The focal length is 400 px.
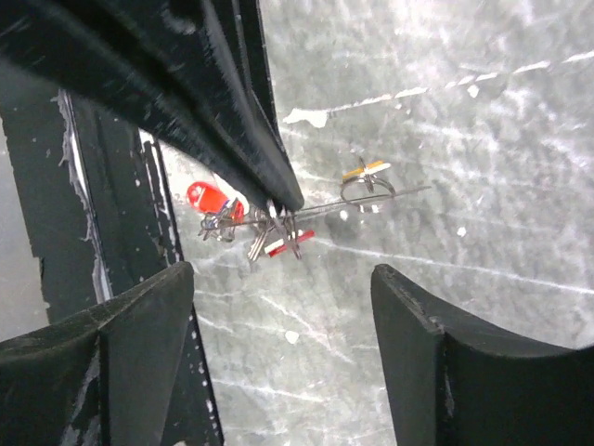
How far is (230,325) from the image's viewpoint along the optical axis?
0.328 metres

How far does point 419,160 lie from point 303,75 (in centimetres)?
11.5

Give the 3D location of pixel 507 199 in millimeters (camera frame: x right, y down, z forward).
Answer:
(168, -19, 320)

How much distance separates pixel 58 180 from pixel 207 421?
0.752ft

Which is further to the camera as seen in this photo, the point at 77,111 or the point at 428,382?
the point at 77,111

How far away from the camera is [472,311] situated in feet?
1.063

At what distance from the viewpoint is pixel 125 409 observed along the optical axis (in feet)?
0.302

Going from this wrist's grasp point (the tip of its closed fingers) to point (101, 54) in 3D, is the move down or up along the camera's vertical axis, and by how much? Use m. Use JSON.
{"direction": "up", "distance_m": 0.054}

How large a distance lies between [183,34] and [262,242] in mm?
238

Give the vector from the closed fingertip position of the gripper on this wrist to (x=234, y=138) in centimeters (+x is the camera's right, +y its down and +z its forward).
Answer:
(-1.2, -4.2, -3.6)

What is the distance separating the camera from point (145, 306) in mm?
104

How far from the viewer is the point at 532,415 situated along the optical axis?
5.4cm

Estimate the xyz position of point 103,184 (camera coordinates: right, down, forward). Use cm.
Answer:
(-15.6, -3.1, 32.3)

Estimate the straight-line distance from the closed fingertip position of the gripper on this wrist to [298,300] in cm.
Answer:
18.2

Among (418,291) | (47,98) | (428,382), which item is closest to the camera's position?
(428,382)

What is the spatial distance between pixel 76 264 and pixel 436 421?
1.043 feet

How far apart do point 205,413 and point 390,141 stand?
0.875 ft

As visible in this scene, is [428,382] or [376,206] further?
[376,206]

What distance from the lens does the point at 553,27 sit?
12.40 inches

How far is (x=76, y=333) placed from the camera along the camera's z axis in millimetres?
82

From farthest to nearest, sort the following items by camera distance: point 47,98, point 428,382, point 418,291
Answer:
point 47,98 → point 418,291 → point 428,382

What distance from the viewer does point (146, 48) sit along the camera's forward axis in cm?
8.9

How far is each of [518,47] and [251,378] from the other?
0.341 metres

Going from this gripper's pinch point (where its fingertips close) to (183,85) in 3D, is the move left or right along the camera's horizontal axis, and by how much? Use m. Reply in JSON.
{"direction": "left", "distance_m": 0.022}

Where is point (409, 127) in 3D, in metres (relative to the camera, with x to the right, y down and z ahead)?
(0.090, -0.076, 0.320)

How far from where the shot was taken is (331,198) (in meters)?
0.323
